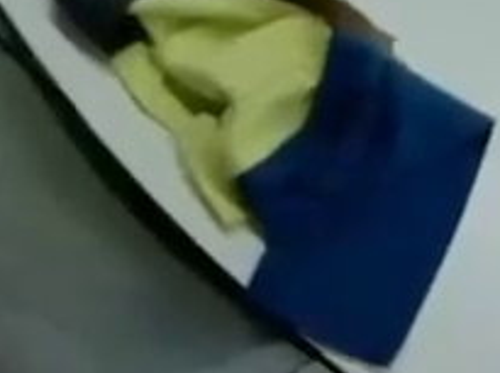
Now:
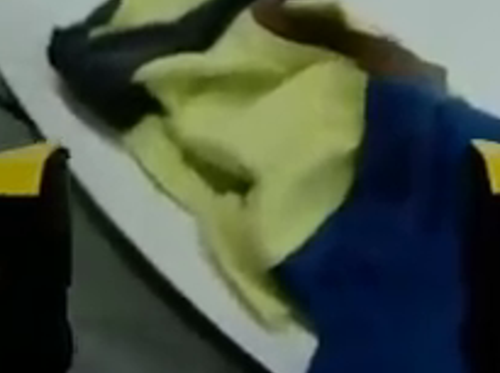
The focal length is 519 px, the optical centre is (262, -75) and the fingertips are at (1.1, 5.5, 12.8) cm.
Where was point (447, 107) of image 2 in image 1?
[393, 67]
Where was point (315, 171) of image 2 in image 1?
[281, 103]
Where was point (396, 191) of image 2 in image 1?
[343, 127]
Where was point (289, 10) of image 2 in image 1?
out of view
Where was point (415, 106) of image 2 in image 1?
[367, 62]
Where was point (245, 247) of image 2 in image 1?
[213, 160]
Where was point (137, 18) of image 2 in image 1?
out of view
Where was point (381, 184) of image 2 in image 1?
[331, 120]
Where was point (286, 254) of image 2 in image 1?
[248, 167]
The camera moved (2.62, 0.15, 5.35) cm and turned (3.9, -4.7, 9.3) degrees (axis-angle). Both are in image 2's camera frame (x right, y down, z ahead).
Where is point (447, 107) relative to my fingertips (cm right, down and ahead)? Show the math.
Same point in image 1: (393, 67)
Lens distortion: too large to triangulate
Estimated depth ≈ 20.9 cm
Right of the camera ≈ 8.2 cm
Down from the camera ≈ 8.1 cm
Offset = (right, down, depth) - fingertips = (8.2, 8.1, 20.9) - (1.1, 5.5, 12.8) = (7.1, 2.6, 8.1) cm
Between the fingers? no
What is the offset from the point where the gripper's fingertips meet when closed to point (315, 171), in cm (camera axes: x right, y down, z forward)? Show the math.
Same point in image 1: (281, 103)
Lens distortion: large, but it mostly cancels out here
Without the rotation = (281, 103) rotated by (-3.9, 4.7, -9.3) degrees = (357, 136)
Parallax in x = 357 - 315 = 42 px
Pixels from centre = 357 - 262 = 95 px
Depth = (focal length · move right - pixels from centre · move ahead) / parallax = (519 · 2.62 - 95 · 5.35) / 42 = (1359.78 - 508.25) / 42 = 851.53 / 42 = 20.3 cm
Right of the camera ≈ 2.3 cm
Down from the camera ≈ 10.6 cm
Offset = (right, down, depth) - fingertips = (2.3, 10.6, 20.3) - (1.1, 5.5, 12.8) = (1.2, 5.1, 7.5) cm
Between the fingers? no
